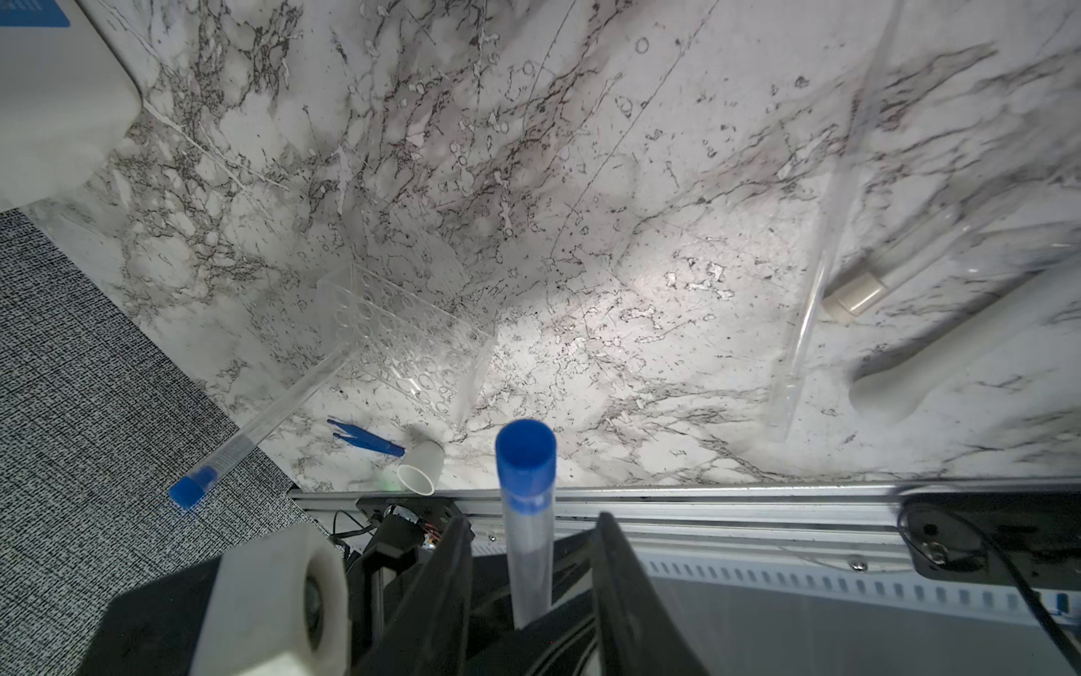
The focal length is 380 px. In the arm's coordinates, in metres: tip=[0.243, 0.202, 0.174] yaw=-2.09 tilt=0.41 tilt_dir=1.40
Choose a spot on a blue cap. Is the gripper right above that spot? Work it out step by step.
Blue cap: at (527, 440)
Where the gripper would land: (626, 261)
Error right in the image ≈ -0.003 m
Error up in the image ≈ 0.024 m (as if seen from straight overhead; perspective puts the point's pixel below the landing spot)
Image right, in the arm's axes = (cos(yaw), sin(yaw)) = (cos(-2.09), sin(-2.09)) = (-0.496, -0.868)
Image up, in the arm's axes = (-sin(yaw), cos(yaw)) = (0.868, -0.496)
Move = error right × image right + error up × image up = -0.003 × (-0.496, -0.868) + 0.024 × (0.868, -0.496) = (0.022, -0.009) m
Goal = tip + move = (0.243, 0.202) + (0.022, -0.009) = (0.265, 0.193) m
Length of the move = √(0.022² + (-0.009)²) = 0.024 m
Lined up (within 0.02 m)? 0.024 ≥ 0.02, so no
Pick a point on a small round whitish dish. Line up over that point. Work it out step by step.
Small round whitish dish: at (422, 463)
Where the gripper would land: (626, 261)
Error right in the image ≈ -0.163 m
Error up in the image ≈ -0.225 m
Image right, in the arm's axes = (cos(yaw), sin(yaw)) = (cos(-2.09), sin(-2.09)) = (-0.496, -0.868)
Image up, in the arm's axes = (-sin(yaw), cos(yaw)) = (0.868, -0.496)
Move = error right × image right + error up × image up = -0.163 × (-0.496, -0.868) + (-0.225) × (0.868, -0.496) = (-0.114, 0.253) m
Goal = tip + move = (0.243, 0.202) + (-0.114, 0.253) = (0.129, 0.455) m
Length of the move = √((-0.114)² + 0.253²) = 0.277 m
Already lined up (within 0.02 m)? 0.277 ≥ 0.02, so no
